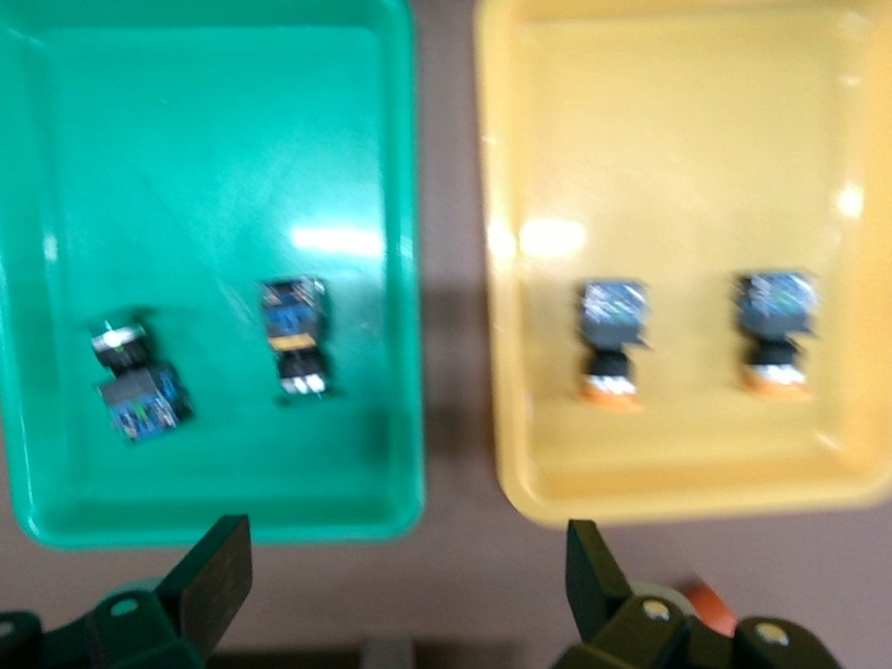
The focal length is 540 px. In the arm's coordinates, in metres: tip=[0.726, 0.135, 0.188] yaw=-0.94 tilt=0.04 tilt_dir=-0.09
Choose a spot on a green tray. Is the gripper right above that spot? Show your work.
Green tray: at (200, 149)
Spot straight below the gripper: (422, 409)
Error right in the image: about -0.135 m
Error up in the image: about 0.162 m
Image right, in the arm's axes = (cos(yaw), sin(yaw)) = (cos(-0.94), sin(-0.94)) = (0.590, -0.808)
Image up, in the arm's axes = (-sin(yaw), cos(yaw)) = (0.808, 0.590)
Move = error right * image right + error up * image up = -0.135 * (0.590, -0.808) + 0.162 * (0.808, 0.590) = (0.051, 0.205) m
Target = tip + move = (0.726, 0.135) + (0.051, 0.205) = (0.777, 0.340) m
Distance to move = sqrt(0.051^2 + 0.205^2) = 0.211 m
Lined up (within 0.02 m)? 0.211 >= 0.02, so no
